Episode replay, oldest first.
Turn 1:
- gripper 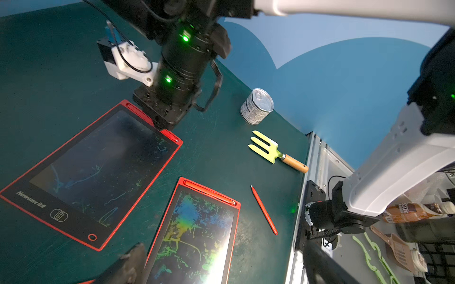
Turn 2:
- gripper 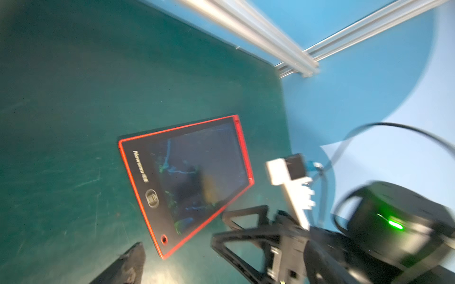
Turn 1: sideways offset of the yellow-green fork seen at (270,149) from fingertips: 13 cm right
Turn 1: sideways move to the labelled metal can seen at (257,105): 8 cm right
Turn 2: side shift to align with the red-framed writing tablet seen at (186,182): 5 cm left
